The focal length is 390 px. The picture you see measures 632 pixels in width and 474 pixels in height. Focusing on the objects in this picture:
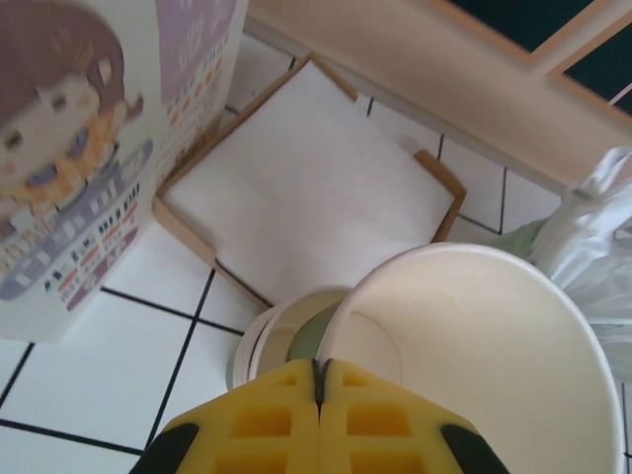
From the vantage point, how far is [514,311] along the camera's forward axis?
0.398 ft

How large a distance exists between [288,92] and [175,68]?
0.203m

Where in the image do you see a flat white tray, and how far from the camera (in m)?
[306, 188], 0.338 m

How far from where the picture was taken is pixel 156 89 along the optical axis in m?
0.162

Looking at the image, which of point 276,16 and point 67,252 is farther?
point 276,16

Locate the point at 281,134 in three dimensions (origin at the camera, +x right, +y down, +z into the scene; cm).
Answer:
(-2.8, -9.2, 34.4)

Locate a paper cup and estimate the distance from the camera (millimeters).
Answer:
[475,346], 138 millimeters

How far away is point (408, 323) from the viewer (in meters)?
0.153

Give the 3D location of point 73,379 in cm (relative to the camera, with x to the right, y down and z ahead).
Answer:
(-17.1, 10.0, 27.4)

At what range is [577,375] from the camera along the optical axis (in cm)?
11.3

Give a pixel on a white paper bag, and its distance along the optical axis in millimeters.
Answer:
(69, 148), 131 millimeters

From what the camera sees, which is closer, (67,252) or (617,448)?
(617,448)

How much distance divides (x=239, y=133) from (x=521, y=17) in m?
0.292

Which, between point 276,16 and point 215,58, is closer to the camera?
point 215,58

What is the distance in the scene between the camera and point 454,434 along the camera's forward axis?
0.061m

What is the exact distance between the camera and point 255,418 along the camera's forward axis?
7.3 centimetres

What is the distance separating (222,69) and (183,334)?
0.199 metres

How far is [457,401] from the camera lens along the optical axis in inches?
5.65

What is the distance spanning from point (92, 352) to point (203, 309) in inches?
3.32

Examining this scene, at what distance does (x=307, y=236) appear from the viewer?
32.6 cm
